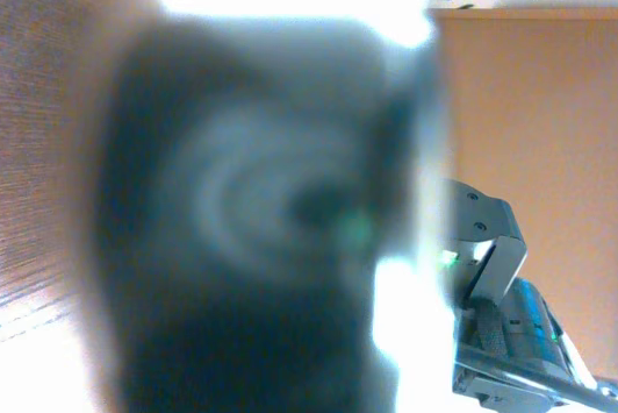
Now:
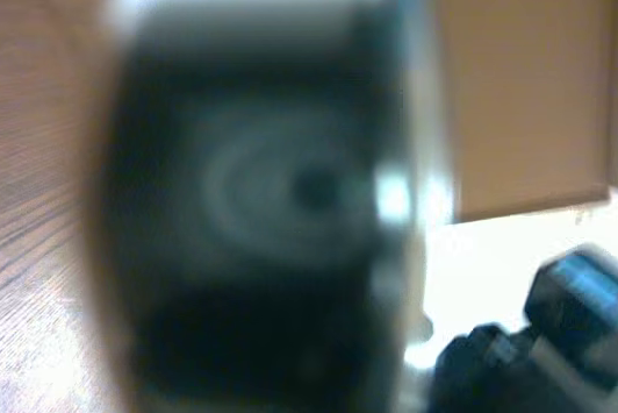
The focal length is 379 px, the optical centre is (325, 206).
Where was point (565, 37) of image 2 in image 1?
[606, 228]
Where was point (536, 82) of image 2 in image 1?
[572, 256]
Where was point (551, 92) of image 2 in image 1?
[584, 270]
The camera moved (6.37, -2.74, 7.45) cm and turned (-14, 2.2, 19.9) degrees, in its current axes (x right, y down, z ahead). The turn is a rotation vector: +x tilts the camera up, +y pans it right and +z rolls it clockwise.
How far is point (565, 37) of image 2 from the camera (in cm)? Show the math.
Match in image 1: (606, 228)
Lens distortion: small
With the camera's turn undone = (606, 228) rotated by (14, -2.2, -19.9) degrees = (571, 40)
Shift in x = 571 - 565 = 6 px, too small to triangulate
Depth by eye ≈ 76.1 cm
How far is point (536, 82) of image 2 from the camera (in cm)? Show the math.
Match in image 1: (572, 256)
Lens distortion: small
With the camera's turn undone = (572, 256) rotated by (14, -2.2, -19.9) degrees = (544, 80)
Shift in x = 544 - 536 = 8 px, too small to triangulate
Depth by eye ≈ 79.9 cm
